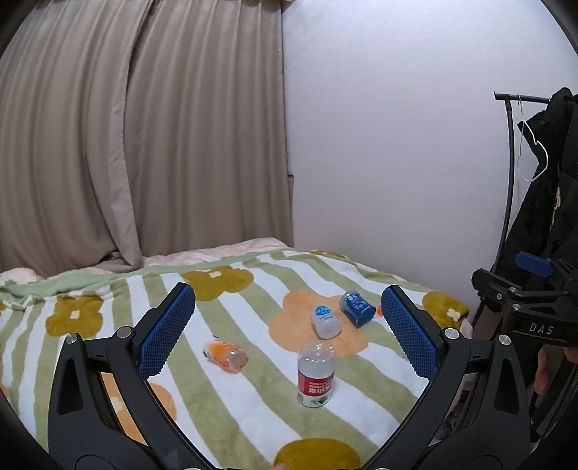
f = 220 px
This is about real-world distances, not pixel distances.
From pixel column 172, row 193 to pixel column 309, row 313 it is 85.2 centimeters.
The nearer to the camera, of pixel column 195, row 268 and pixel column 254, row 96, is pixel column 195, row 268.
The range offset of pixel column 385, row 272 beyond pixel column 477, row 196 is 32.4 centimeters.
